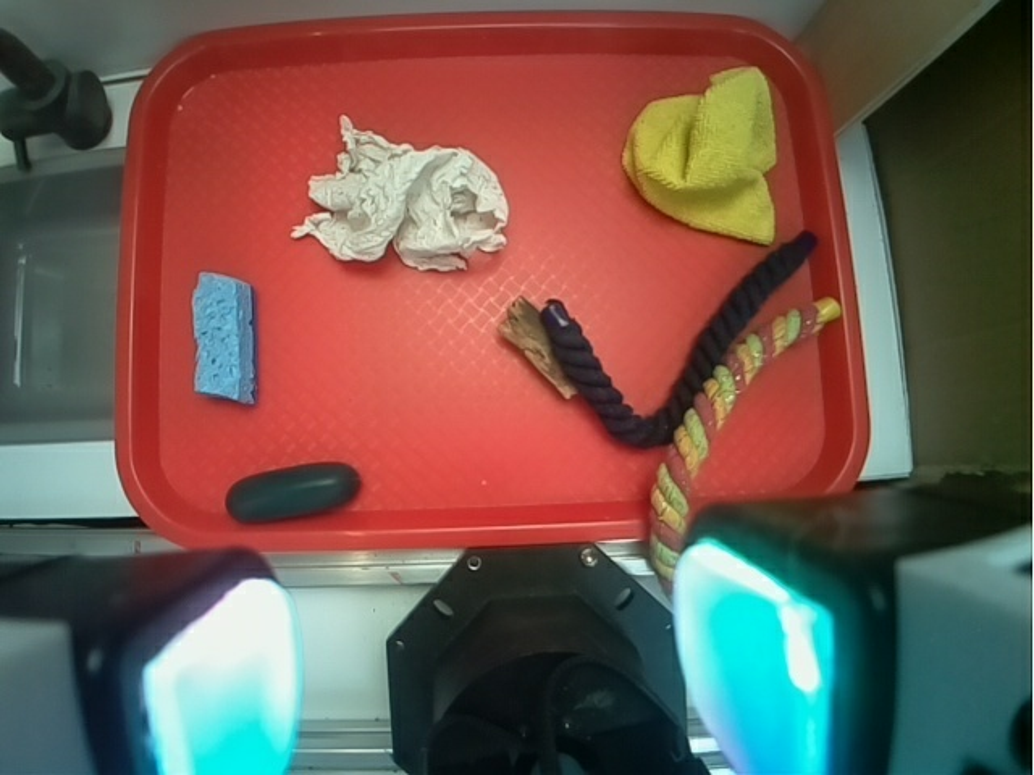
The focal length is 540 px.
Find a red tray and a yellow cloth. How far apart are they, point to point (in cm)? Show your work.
Red tray: pixel (404, 406), depth: about 30.0 cm
Yellow cloth: pixel (706, 154), depth: about 27.7 cm
Offset in the image plane: about 21.1 cm
Depth offset = 30.0 - 27.7 = 2.3 cm
Total distance = sqrt(offset in the image plane^2 + depth offset^2) = sqrt(21.1^2 + 2.3^2) = 21.2 cm
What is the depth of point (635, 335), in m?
0.304
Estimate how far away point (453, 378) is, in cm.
30.1
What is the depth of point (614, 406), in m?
0.285
